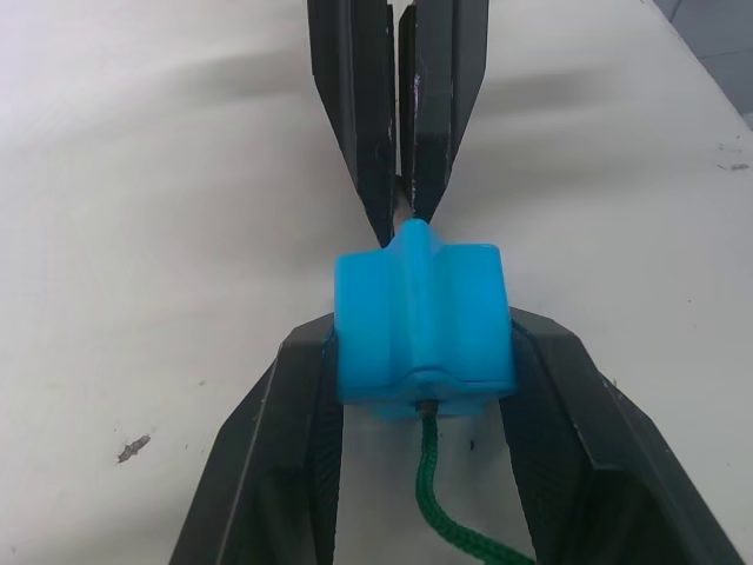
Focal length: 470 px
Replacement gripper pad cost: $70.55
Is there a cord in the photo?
Yes, there is.
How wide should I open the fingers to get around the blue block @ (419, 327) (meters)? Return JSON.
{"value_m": 0.030}
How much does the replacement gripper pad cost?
$70.55
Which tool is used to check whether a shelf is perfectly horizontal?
A spirit level
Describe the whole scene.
A bright blue plastic object is held between dark gripper jaws above a pale, slightly marked surface. A green cord trails from the object towards the bottom of the picture. Another pair of dark, pointed fingers reaches in from the top and meets near the object.
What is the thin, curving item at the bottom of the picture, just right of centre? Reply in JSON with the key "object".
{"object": "green cord"}
